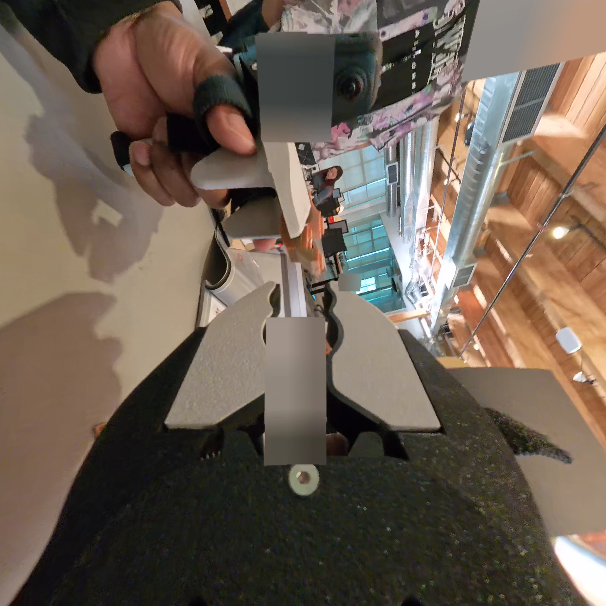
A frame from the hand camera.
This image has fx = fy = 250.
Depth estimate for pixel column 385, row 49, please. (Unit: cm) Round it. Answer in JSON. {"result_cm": 69}
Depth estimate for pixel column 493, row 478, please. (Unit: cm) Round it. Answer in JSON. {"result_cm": 5}
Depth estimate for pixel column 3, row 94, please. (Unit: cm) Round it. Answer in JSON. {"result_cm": 15}
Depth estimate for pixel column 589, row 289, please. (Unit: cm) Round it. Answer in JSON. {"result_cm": 286}
